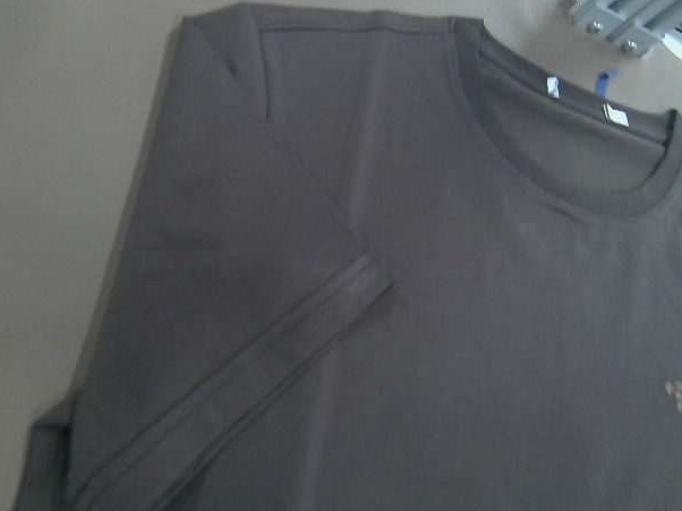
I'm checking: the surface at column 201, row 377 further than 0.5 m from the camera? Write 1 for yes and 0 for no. 0
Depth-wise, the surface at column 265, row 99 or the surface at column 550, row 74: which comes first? the surface at column 265, row 99
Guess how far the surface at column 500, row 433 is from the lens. 0.271 m
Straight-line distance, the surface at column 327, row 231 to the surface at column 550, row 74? 0.207 m
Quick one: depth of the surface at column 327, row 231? 0.268 m
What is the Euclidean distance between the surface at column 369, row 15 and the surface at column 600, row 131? 0.177 m
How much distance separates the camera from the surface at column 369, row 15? 0.318 m
